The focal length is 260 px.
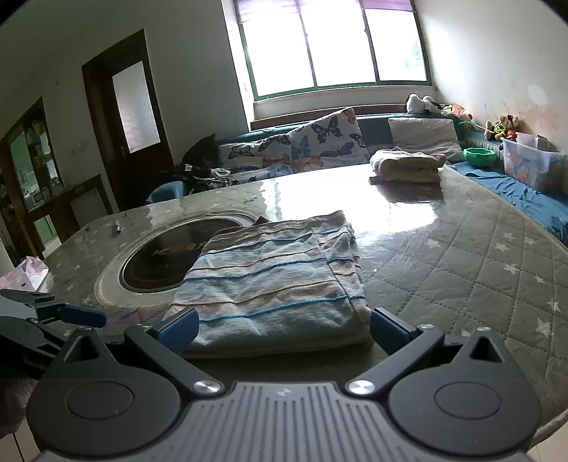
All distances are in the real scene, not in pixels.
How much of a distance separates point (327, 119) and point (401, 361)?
2044mm

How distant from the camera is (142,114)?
92.30 inches

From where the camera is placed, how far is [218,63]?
1811 millimetres

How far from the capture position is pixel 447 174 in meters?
0.512

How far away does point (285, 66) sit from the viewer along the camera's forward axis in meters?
2.394

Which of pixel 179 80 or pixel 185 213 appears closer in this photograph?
pixel 185 213

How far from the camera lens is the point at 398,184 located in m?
0.498

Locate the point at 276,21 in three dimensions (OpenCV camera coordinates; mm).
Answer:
(-89, -2479, 2110)

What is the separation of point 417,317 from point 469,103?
2.556 m

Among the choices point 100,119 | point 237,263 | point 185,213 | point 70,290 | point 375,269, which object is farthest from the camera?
point 100,119

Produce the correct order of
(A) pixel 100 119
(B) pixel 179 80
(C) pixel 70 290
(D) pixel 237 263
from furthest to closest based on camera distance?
(A) pixel 100 119, (B) pixel 179 80, (C) pixel 70 290, (D) pixel 237 263

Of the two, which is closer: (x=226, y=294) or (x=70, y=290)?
(x=226, y=294)

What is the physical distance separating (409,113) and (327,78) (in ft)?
3.509

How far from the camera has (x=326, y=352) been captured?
214 mm

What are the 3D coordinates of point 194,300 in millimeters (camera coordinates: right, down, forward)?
(-101, 59, 281)

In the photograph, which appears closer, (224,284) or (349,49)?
(224,284)

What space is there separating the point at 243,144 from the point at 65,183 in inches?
93.98

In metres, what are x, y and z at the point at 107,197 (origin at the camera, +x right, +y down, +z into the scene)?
(-1.989, -0.554, 2.440)

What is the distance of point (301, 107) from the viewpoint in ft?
8.051

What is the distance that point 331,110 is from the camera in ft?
7.373

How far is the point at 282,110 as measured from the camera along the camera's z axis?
2485 millimetres

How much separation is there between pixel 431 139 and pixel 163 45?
2.474m

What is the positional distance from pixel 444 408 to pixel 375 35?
10.728 ft
